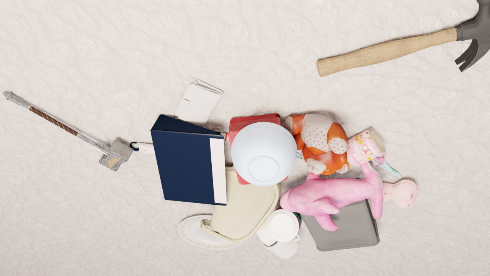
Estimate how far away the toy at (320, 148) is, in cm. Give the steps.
Edge pixels: (286, 128), (343, 128)
Real size ~ 13.4 cm
Size in the image = 343 - 286 = 57 px
Focal length ~ 350 px
Depth = focal length * real size / size in the image = 350 * 13.4 / 57 = 82.3 cm
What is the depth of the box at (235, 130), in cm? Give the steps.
Edge pixels: (248, 116), (248, 184)
Real size ~ 16.3 cm
Size in the image = 184 - 116 = 68 px
Depth = focal length * real size / size in the image = 350 * 16.3 / 68 = 83.9 cm
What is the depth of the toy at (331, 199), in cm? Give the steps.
Edge pixels: (279, 205), (383, 185)
Real size ~ 26.3 cm
Size in the image = sqrt((383 - 279)**2 + (205 - 185)**2) = 106 px
Depth = focal length * real size / size in the image = 350 * 26.3 / 106 = 86.8 cm
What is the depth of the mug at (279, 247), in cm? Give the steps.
Edge pixels: (263, 246), (299, 239)
Real size ~ 12.2 cm
Size in the image = sqrt((299 - 263)**2 + (246 - 239)**2) = 37 px
Depth = focal length * real size / size in the image = 350 * 12.2 / 37 = 115.4 cm
